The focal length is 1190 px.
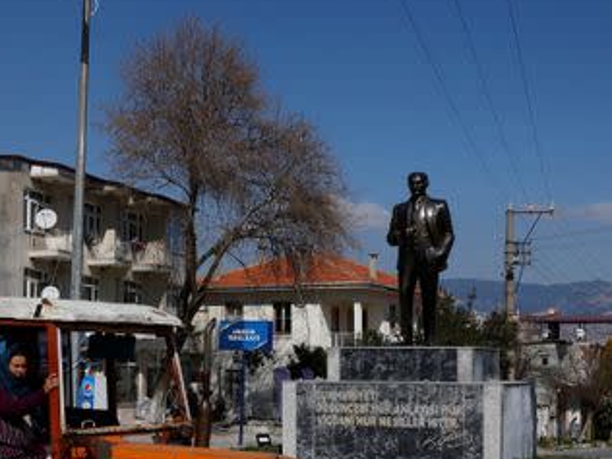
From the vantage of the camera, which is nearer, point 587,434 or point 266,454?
point 266,454

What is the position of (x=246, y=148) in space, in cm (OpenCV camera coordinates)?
(-222, -302, 4442)

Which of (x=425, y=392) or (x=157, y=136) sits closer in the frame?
(x=425, y=392)

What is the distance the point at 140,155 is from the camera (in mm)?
44289

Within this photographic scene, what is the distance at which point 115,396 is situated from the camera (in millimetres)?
8173

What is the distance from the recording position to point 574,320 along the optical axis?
81.5 m

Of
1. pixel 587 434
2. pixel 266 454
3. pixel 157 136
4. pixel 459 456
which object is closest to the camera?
pixel 266 454

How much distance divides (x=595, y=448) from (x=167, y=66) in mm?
25089

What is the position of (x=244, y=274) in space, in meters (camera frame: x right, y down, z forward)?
(-3.37, 2.44, 65.10)

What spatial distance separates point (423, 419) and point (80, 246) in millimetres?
6382

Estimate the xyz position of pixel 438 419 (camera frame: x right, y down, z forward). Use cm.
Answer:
(189, 275, 1757)

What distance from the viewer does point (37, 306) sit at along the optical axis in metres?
7.75

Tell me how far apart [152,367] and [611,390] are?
205 ft

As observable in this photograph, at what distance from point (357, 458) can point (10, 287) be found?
101 feet

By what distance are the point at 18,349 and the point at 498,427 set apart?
10.9 metres

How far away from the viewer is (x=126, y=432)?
7.86m

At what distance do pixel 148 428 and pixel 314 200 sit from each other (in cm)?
3648

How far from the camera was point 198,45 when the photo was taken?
44.5m

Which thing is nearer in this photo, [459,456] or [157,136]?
[459,456]

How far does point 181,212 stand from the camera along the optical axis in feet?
187

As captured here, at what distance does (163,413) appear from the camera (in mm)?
8227

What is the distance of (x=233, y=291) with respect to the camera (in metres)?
65.9

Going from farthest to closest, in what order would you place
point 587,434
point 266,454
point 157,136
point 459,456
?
1. point 587,434
2. point 157,136
3. point 459,456
4. point 266,454
